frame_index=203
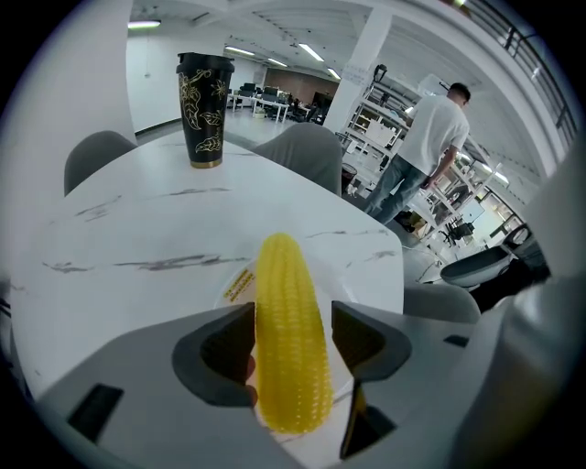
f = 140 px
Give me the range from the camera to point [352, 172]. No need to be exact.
5 ft

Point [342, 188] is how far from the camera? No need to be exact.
5 ft

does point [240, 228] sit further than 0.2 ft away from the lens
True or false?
True

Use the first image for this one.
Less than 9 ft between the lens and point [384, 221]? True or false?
True

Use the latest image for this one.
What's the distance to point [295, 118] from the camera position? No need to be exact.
13 ft

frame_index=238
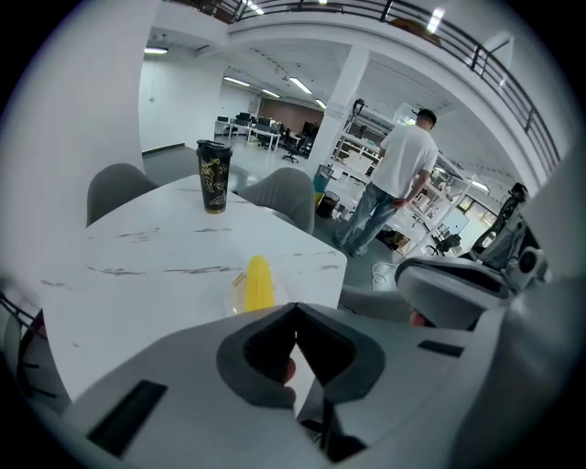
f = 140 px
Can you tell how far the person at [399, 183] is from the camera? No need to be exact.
3 ft

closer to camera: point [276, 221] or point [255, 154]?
Point [276, 221]

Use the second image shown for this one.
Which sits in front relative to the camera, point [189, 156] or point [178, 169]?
Point [178, 169]

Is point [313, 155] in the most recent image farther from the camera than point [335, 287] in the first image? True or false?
True

